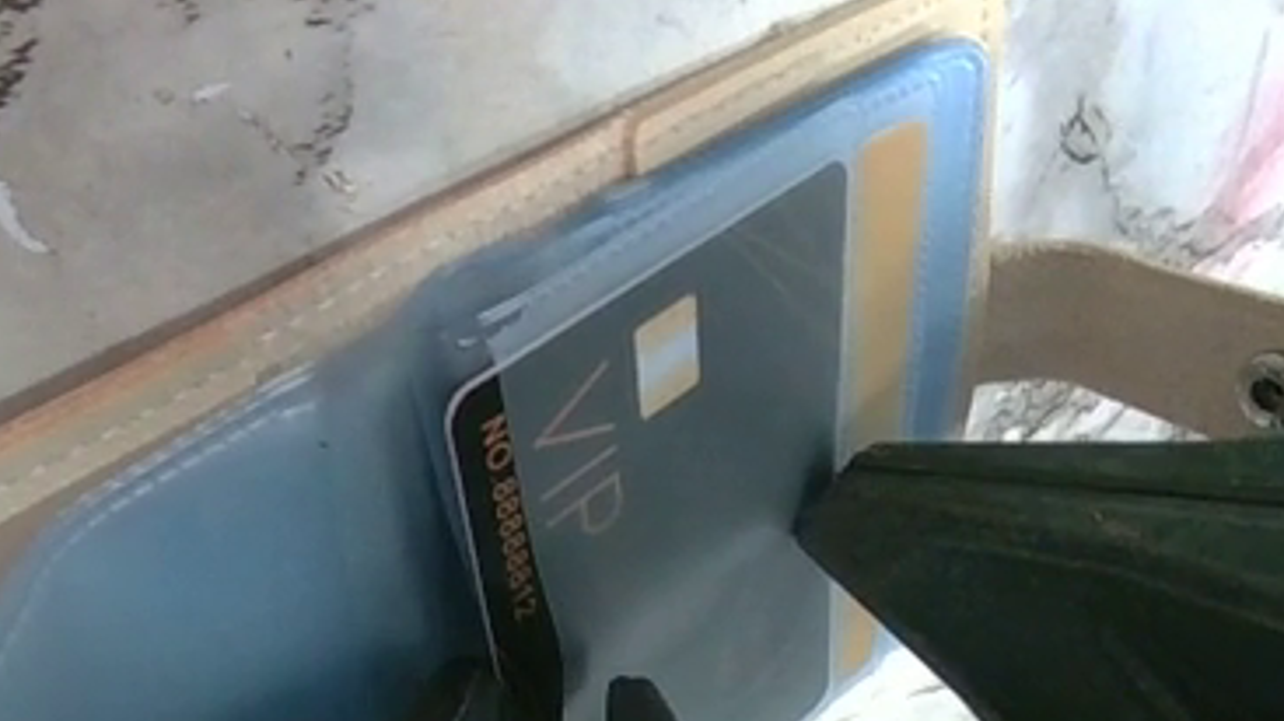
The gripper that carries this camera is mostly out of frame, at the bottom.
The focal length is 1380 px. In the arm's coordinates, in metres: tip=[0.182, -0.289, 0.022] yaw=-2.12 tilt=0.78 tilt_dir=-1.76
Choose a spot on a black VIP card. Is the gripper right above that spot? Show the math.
Black VIP card: at (697, 488)
Spot straight below the gripper: (542, 711)
Gap right in the picture ≈ 0.023 m
Gap up in the picture ≈ 0.019 m
Picture right, in the arm's axes = (cos(yaw), sin(yaw)) = (cos(-2.12), sin(-2.12)) = (-0.522, -0.853)
Picture up, in the arm's axes = (-sin(yaw), cos(yaw)) = (0.853, -0.522)
Move = gap right × picture right + gap up × picture up = 0.023 × (-0.522, -0.853) + 0.019 × (0.853, -0.522) = (0.004, -0.030) m
New position = tip + move = (0.182, -0.289) + (0.004, -0.030) = (0.186, -0.319) m
Distance to move = √(0.004² + (-0.030)²) = 0.030 m
Lined up (within 0.02 m)? 0.030 ≥ 0.02, so no
